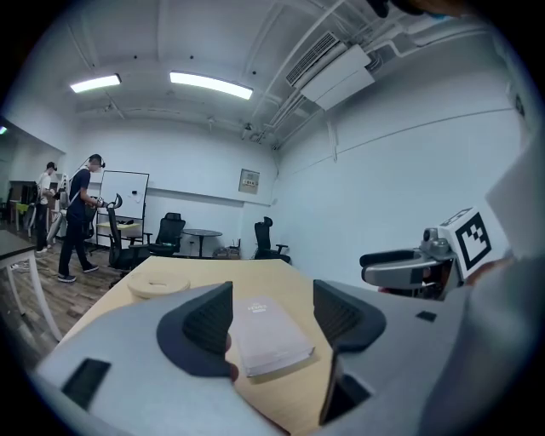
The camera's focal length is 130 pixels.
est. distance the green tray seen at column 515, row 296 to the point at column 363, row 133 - no green tray visible
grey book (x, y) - column 266, row 335
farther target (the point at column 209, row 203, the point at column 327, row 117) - the point at column 209, row 203
